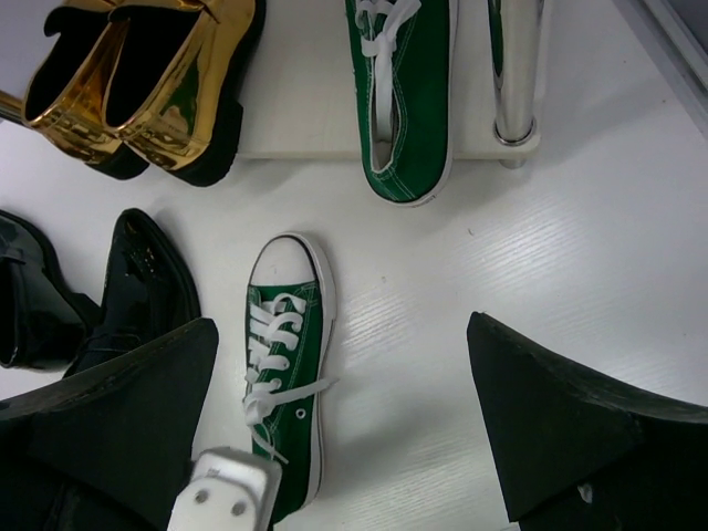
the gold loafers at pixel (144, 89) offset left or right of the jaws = Left: 0.17 m
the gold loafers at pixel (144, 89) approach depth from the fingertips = 0.26 m
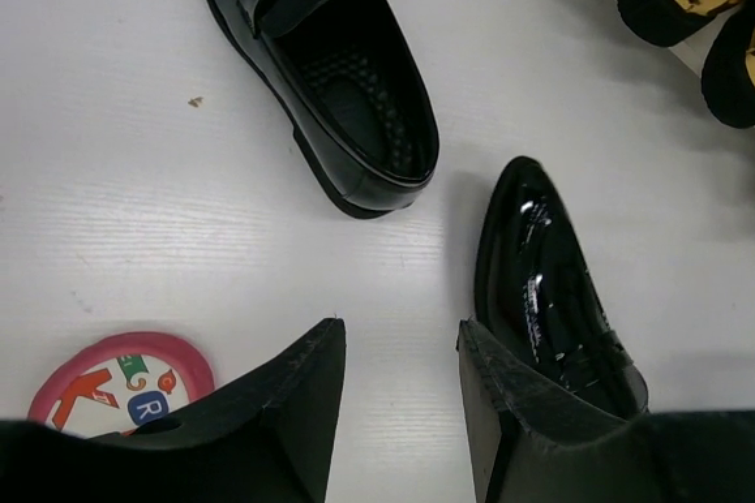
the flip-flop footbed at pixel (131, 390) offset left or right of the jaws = Left: 0.17 m
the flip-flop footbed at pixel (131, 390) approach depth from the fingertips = 0.06 m
